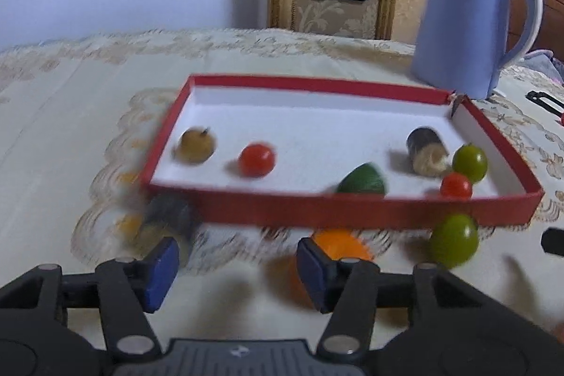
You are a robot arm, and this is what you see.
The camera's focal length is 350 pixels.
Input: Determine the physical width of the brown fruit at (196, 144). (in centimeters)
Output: ~2.8 cm
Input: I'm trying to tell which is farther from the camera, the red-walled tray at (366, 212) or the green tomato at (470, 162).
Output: the green tomato
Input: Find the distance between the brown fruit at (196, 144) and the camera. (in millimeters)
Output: ~269 mm
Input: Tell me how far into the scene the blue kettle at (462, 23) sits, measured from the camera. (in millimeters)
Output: ~396 mm
